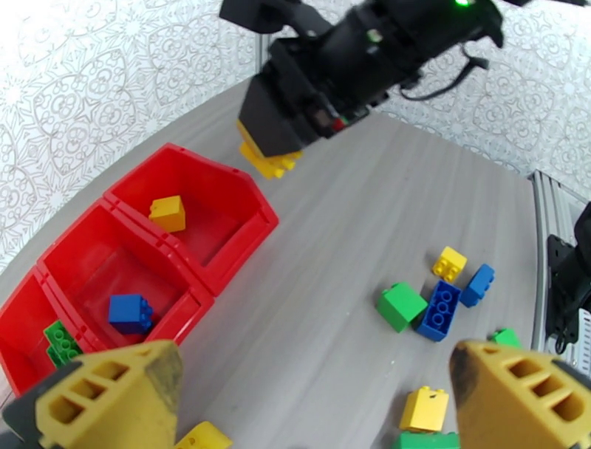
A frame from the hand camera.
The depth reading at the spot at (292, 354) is 28.1 centimetres.
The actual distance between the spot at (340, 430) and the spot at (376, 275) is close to 18.3 centimetres.
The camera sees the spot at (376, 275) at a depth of 35.0 centimetres.
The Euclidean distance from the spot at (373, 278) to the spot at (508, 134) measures 48.5 centimetres.
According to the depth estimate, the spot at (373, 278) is 34.7 centimetres from the camera.
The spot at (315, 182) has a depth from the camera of 45.2 centimetres.
